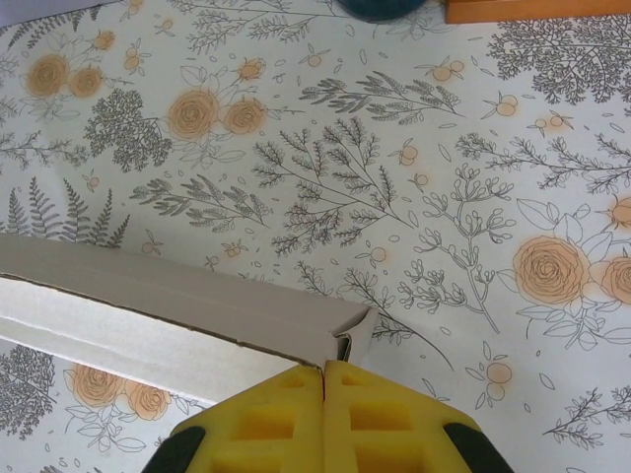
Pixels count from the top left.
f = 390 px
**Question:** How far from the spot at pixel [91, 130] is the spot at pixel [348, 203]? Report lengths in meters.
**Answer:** 0.215

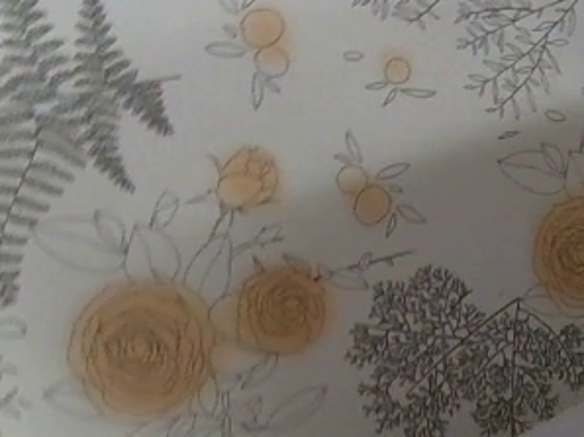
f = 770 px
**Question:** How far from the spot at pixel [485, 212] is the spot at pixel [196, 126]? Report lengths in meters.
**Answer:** 0.095

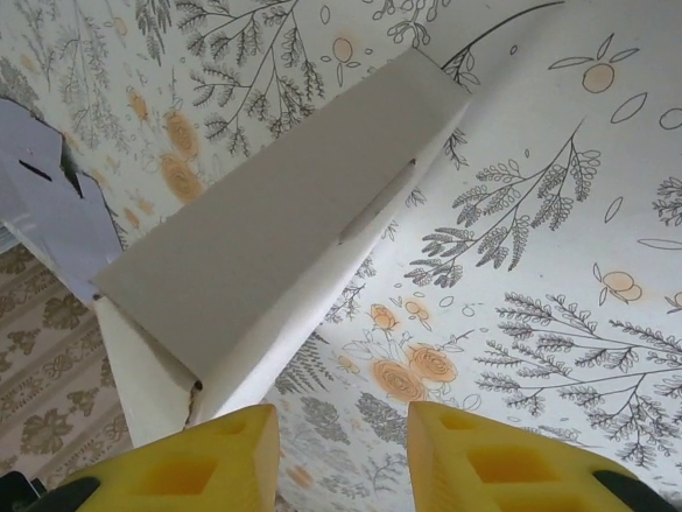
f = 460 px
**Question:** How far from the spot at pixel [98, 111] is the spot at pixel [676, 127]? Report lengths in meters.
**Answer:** 0.333

